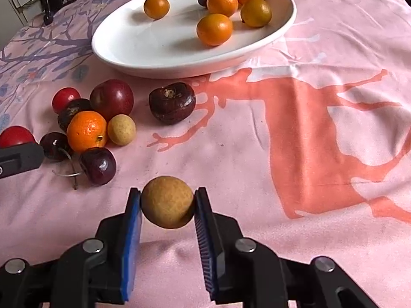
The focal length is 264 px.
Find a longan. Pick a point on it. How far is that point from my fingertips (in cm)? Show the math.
Where the fingertips would meet: pixel (172, 202), depth ≈ 12.9 cm
Longan: pixel (167, 202), depth ≈ 10.8 cm
Forward = object depth - fingertip depth = 10.8 - 12.9 = -2.1 cm
Right of the fingertips ≈ -0.2 cm
Down from the fingertips ≈ -0.6 cm
Distance = √(forward² + right² + down²) = √((-2.1)² + (-0.2)² + (-0.6)²) = 2.2 cm
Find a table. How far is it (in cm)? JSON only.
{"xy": [366, 214], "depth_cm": 11.3}
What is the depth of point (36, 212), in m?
0.194
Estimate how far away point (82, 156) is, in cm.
19.7
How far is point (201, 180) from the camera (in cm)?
18.3
